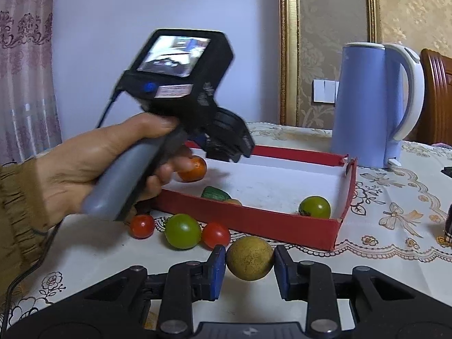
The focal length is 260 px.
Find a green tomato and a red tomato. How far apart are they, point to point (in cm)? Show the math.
Green tomato: at (182, 231), depth ≈ 22.9 cm
Red tomato: at (217, 234), depth ≈ 23.0 cm
Offset in the image plane ≈ 3.2 cm
Depth offset = 23.0 − 22.9 = 0.1 cm
Straight-line distance = √(offset in the image plane² + depth offset²) = √(3.2² + 0.1²) = 3.2 cm
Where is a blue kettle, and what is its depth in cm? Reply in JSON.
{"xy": [371, 119], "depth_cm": 40.7}
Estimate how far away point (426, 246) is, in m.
0.225
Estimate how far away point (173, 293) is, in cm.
7.2
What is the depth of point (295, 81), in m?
0.903
